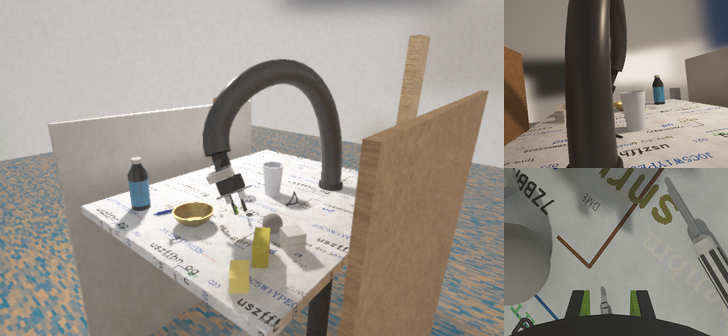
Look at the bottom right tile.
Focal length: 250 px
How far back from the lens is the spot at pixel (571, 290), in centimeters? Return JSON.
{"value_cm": 18.6}
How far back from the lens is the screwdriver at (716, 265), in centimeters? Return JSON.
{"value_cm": 13.8}
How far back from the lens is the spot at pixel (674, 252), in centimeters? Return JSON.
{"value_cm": 15.7}
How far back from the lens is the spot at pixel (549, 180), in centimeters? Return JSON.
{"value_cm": 19.2}
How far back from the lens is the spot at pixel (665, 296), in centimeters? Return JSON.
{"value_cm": 16.0}
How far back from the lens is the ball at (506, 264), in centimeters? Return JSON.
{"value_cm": 14.5}
